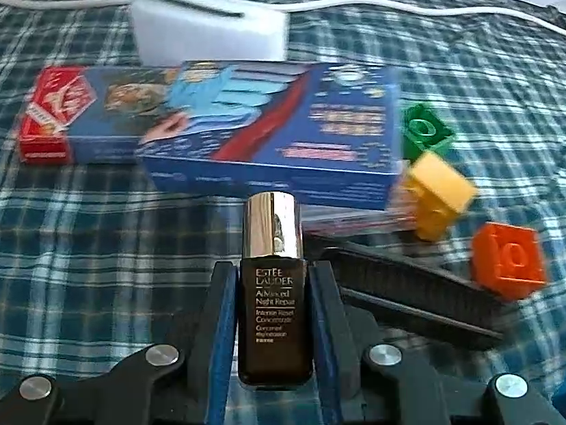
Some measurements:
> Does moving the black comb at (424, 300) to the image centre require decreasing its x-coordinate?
Yes.
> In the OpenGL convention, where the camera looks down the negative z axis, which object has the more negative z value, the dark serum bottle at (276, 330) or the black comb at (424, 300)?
The black comb.
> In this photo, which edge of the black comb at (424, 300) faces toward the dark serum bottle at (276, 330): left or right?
Left.
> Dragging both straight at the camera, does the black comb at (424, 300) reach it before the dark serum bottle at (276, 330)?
No.
